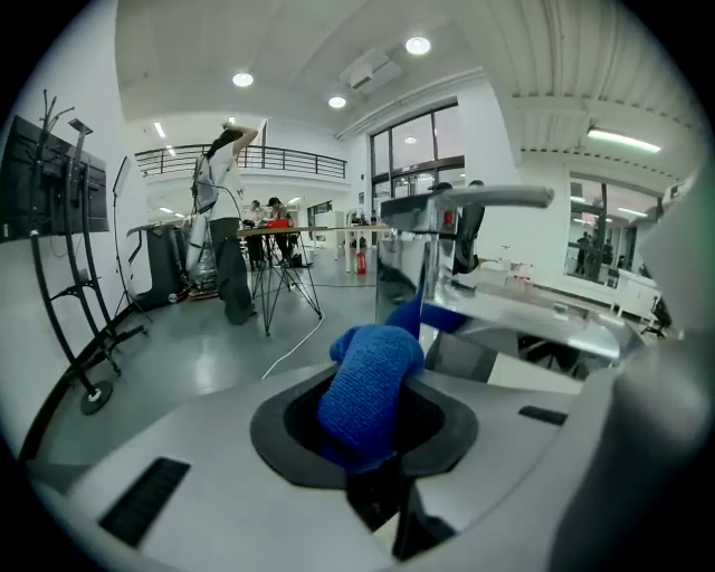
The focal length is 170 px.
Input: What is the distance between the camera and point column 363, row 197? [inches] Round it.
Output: 225in.
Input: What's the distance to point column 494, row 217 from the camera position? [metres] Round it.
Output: 3.04m.
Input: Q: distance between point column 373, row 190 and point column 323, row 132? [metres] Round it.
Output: 2.96m.
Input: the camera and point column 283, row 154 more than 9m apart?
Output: No.
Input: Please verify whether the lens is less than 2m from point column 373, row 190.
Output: No.
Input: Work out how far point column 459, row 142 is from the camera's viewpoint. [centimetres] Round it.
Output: 321cm.
